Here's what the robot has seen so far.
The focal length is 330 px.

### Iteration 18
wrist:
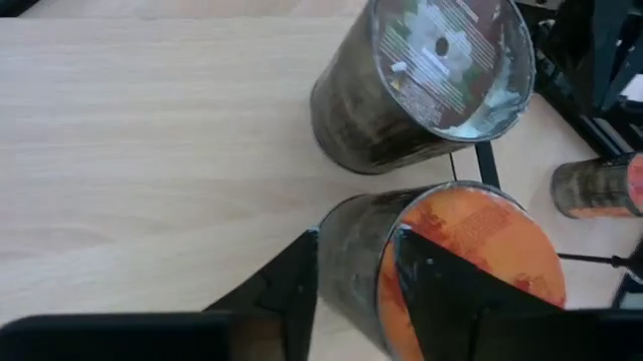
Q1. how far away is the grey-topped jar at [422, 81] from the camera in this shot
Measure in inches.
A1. 5.0 inches, roughly.


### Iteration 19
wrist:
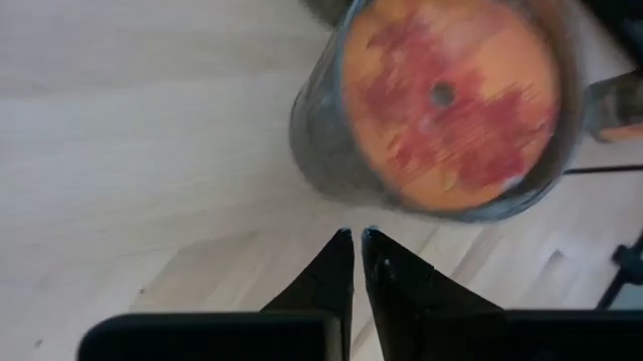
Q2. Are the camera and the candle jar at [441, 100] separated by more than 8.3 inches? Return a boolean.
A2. false

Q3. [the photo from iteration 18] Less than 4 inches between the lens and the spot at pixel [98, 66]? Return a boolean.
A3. false


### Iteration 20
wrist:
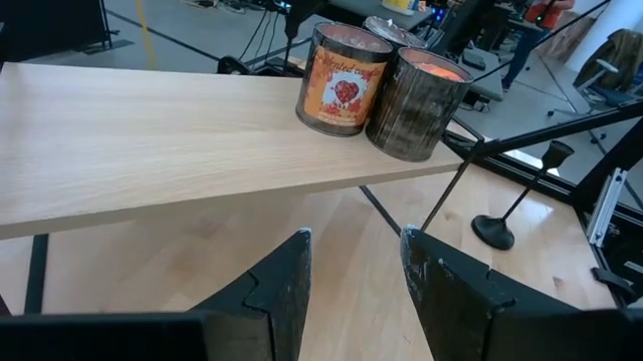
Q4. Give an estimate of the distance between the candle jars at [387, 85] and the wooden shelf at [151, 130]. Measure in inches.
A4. 8.3 inches or so.

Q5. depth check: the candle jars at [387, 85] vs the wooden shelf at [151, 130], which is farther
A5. Farther: the candle jars

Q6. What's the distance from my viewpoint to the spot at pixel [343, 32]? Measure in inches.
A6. Approximately 12.6 inches.

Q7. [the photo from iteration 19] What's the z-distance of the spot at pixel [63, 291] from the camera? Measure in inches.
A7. 10.4 inches or so.

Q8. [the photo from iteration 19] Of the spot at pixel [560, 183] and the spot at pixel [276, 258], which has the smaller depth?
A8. I'd say the spot at pixel [276, 258].


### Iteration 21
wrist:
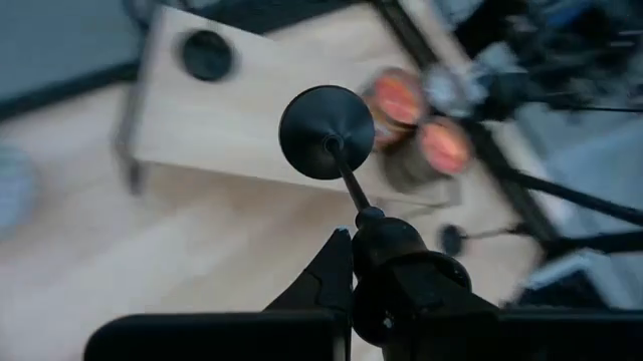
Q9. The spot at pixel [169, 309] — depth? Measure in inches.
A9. It's roughly 16.6 inches from the lens.

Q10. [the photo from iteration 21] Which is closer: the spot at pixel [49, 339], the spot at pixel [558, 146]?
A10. Closer: the spot at pixel [49, 339]

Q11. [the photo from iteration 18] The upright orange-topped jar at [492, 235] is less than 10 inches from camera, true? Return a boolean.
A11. true

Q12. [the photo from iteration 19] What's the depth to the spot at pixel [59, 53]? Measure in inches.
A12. 5.5 inches, roughly.

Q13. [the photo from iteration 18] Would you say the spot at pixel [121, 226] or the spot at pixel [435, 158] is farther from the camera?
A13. The spot at pixel [435, 158] lies farther out.

